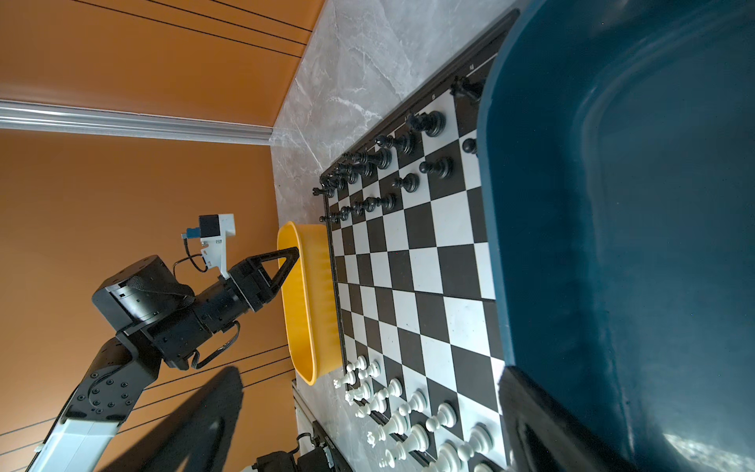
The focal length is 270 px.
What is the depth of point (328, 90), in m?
0.424
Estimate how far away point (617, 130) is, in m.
0.128
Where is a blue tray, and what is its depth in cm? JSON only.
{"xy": [617, 120], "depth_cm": 12.7}
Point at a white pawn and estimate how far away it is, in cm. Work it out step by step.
Pixel: (444, 418)
Edges: (432, 431), (452, 409)
Size in the image = sqrt((452 - 432)^2 + (431 - 409)^2) = 30 px
Actual size ≈ 2.2 cm
Depth = focal length * actual size / size in the image = 270 * 2.2 / 30 = 19.8 cm
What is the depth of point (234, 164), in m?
0.806
